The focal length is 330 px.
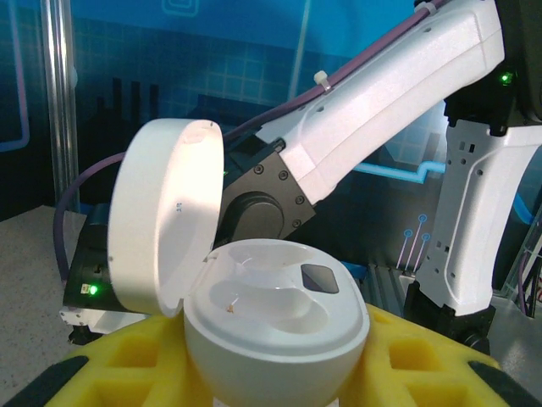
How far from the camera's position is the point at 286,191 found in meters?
0.218

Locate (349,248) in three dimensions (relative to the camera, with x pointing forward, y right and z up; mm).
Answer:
(722, 171, -98)

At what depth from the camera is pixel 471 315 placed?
1.124 feet

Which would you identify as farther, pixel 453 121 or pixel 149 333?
pixel 453 121

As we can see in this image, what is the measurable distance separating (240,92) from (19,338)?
530 mm

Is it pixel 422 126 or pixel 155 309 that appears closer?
pixel 155 309

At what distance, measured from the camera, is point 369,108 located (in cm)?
22.5

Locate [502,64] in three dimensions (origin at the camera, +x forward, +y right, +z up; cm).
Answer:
(25.0, 17.8, 10.6)

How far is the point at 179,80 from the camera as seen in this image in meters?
0.675

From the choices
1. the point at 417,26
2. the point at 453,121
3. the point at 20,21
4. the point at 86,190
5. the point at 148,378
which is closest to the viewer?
the point at 148,378

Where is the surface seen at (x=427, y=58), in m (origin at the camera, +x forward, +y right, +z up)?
(0.224, 0.107, 0.099)

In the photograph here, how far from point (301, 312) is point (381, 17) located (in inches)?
25.64

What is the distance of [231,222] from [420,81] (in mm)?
164

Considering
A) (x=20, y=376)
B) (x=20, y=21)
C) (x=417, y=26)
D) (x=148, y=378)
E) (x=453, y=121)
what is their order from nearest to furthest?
(x=148, y=378) → (x=417, y=26) → (x=453, y=121) → (x=20, y=376) → (x=20, y=21)

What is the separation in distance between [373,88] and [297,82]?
44.4cm

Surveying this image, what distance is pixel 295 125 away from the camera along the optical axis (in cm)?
22.4

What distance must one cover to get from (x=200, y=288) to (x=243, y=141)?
0.198 meters

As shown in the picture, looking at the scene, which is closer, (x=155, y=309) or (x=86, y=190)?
(x=155, y=309)

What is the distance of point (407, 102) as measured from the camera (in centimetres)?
23.3

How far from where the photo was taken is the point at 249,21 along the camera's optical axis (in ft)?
2.031

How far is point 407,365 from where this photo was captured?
0.224 feet

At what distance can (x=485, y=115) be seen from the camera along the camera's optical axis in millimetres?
279

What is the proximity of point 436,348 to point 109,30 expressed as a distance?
0.800 metres
